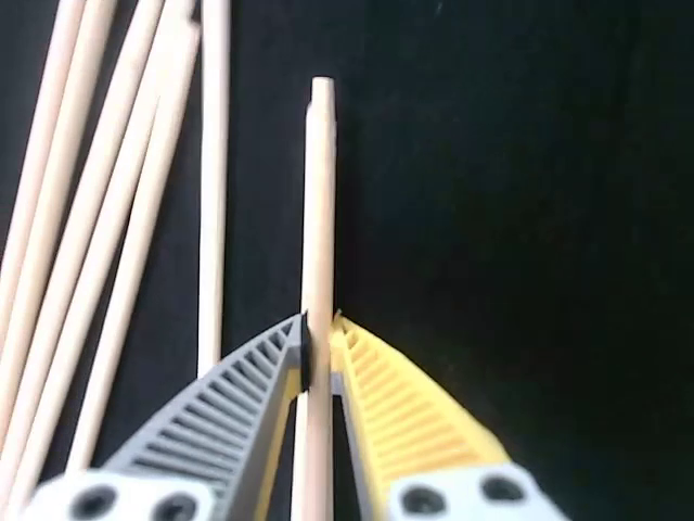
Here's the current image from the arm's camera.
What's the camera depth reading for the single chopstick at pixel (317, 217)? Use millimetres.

Roughly 146 mm.

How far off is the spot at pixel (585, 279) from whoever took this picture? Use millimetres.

Maybe 144 mm.

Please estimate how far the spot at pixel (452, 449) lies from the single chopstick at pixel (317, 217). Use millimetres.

It's about 78 mm.

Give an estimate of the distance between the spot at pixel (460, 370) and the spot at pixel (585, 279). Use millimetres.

Just about 46 mm.

